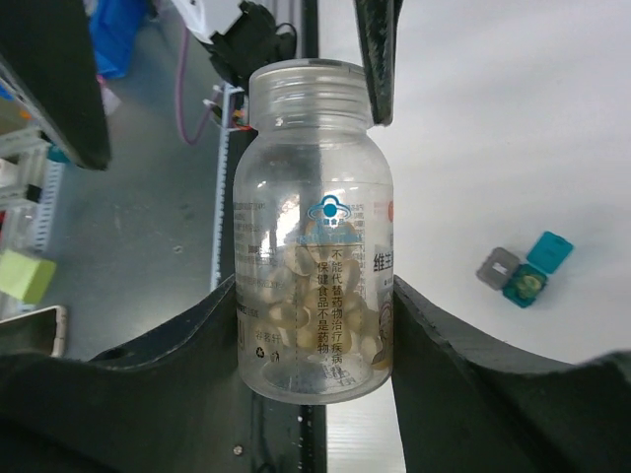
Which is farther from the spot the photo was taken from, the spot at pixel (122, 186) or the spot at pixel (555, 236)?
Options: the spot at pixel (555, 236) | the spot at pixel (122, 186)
the spot at pixel (122, 186)

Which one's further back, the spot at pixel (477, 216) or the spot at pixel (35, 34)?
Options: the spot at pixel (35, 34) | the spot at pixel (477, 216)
the spot at pixel (477, 216)

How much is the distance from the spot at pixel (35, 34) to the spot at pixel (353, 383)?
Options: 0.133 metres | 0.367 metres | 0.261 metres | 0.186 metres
0.133 metres

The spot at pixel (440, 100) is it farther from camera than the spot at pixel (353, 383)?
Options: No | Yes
Yes

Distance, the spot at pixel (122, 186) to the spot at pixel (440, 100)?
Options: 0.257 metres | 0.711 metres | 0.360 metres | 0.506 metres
0.506 metres

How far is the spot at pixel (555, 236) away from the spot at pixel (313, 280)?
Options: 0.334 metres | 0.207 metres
0.334 metres

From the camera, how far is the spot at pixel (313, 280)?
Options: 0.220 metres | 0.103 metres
0.103 metres

